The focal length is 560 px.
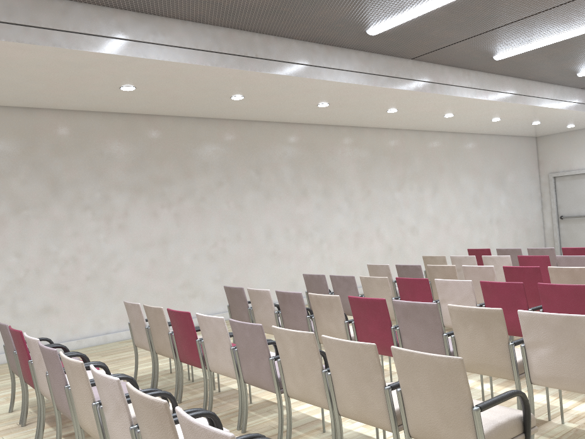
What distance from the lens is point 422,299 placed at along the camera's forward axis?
235 inches

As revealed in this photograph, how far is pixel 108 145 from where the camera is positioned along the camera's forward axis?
8.60 meters

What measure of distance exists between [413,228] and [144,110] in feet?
22.3

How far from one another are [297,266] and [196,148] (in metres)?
2.96

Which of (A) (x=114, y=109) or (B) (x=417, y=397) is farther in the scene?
(A) (x=114, y=109)

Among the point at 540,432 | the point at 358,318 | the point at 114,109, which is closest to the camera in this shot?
the point at 540,432

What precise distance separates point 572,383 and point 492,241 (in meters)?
11.6

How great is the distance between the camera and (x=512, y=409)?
9.97 ft

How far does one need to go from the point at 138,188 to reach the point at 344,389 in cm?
637

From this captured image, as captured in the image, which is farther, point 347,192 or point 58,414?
point 347,192

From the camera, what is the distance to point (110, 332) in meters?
8.47

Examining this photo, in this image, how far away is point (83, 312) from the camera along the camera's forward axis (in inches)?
325

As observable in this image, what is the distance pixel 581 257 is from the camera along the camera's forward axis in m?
6.97

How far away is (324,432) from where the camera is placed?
4182 mm

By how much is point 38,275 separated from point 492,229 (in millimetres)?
11110

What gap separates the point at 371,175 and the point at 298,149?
2021mm

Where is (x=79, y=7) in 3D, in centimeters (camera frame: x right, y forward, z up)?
(-218, 570, 217)

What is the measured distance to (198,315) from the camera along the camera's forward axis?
4635mm

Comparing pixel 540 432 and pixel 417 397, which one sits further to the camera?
pixel 540 432

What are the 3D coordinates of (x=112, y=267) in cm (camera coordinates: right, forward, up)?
(-275, 854, -74)

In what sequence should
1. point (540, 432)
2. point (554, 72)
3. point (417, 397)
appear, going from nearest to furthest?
point (417, 397), point (540, 432), point (554, 72)

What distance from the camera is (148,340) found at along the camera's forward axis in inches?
224

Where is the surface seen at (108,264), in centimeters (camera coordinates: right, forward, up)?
(-280, 851, -69)
